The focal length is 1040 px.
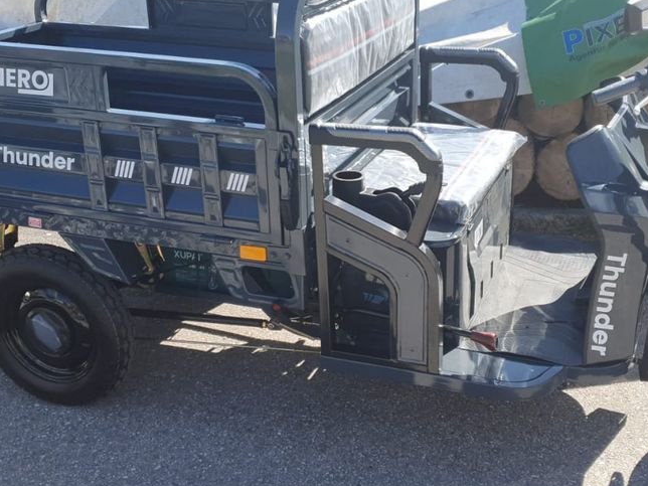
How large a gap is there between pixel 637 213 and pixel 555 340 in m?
0.69

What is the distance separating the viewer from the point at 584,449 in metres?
4.21

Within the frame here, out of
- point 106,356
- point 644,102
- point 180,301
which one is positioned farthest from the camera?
point 180,301

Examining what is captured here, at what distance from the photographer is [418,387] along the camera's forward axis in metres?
4.70

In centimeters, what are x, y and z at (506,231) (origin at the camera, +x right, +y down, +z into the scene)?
(86, -5, 486)

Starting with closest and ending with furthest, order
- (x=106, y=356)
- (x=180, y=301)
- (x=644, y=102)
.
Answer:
(x=644, y=102), (x=106, y=356), (x=180, y=301)

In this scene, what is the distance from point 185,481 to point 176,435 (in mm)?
344

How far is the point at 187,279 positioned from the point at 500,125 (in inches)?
70.3

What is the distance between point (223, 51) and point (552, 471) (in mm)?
2634

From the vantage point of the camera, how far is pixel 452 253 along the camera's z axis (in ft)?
12.9

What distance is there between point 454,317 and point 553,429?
705mm

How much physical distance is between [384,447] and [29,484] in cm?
142

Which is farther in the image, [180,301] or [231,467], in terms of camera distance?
[180,301]

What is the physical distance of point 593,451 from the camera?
13.8 ft

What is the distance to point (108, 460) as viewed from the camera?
4.30m

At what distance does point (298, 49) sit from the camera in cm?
372

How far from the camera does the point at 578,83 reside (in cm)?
600

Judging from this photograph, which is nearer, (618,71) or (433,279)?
(433,279)

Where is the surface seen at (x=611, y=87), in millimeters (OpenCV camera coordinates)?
(1088, -590, 3891)

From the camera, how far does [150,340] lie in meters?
5.11

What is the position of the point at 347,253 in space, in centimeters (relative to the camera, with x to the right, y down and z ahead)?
(9, 4, 392)

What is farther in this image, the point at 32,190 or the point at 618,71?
the point at 618,71

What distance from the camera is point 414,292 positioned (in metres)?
3.86
